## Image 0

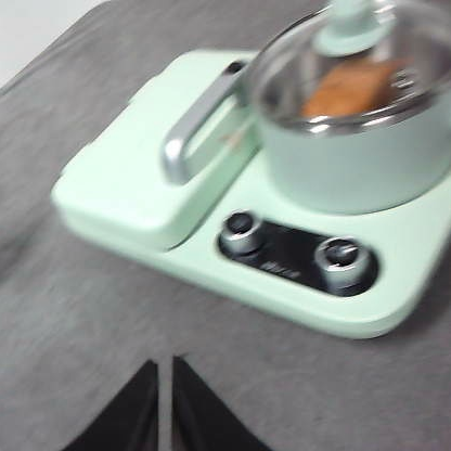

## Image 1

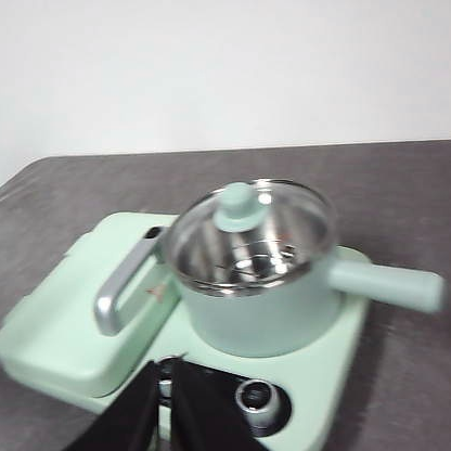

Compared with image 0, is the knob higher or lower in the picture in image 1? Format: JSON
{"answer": "lower"}
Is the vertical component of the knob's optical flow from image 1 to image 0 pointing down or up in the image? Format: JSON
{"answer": "up"}
